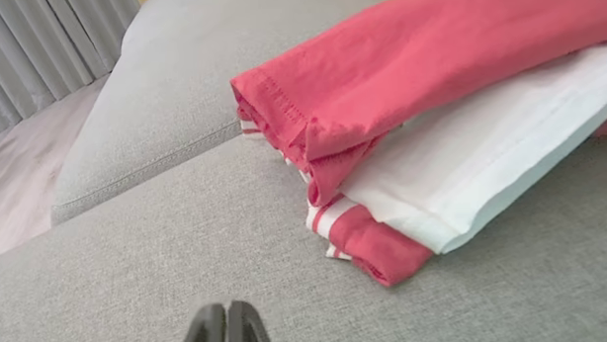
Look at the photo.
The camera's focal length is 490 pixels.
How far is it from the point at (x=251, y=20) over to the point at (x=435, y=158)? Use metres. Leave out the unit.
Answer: 0.689
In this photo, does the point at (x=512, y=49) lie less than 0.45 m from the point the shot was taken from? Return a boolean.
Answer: true
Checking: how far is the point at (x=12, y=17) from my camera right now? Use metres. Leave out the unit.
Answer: 3.269
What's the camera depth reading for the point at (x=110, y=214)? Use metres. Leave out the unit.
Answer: 0.373
